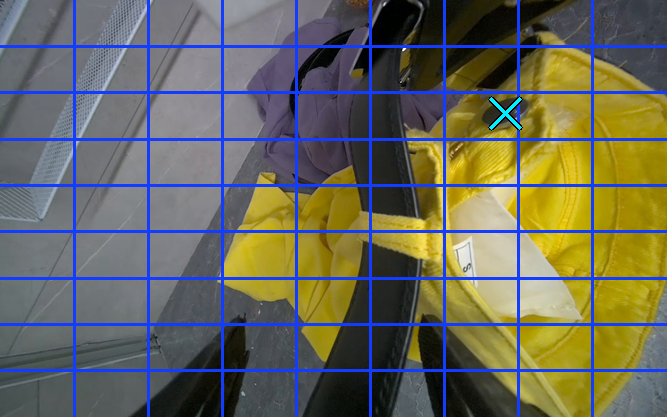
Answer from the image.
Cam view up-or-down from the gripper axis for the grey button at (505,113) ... up
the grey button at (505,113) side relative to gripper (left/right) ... right
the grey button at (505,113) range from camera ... 3.9 inches
